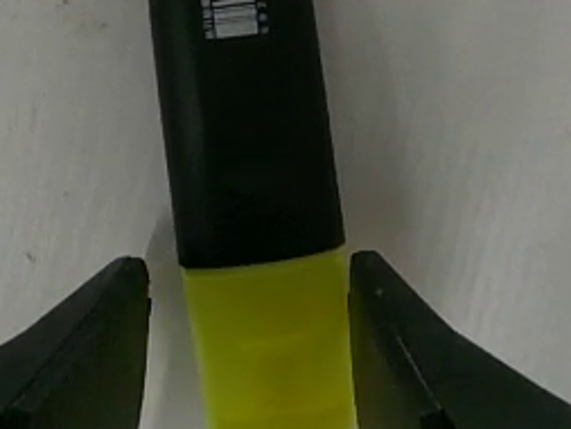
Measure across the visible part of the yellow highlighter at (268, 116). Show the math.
Physical size: about 2.6 cm
Endpoints: (163, 129), (326, 110)
Size in pixels = sqrt((326 - 163)^2 + (129 - 110)^2) = 164 px
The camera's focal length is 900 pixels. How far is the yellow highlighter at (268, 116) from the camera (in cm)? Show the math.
Depth = focal length * physical size / size in pixels = 900 * 2.6 / 164 = 14.3 cm
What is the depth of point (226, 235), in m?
0.139
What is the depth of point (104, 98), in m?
0.150
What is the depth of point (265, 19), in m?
0.138
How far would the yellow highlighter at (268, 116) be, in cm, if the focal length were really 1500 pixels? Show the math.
Depth = focal length * physical size / size in pixels = 1500 * 2.6 / 164 = 23.8 cm
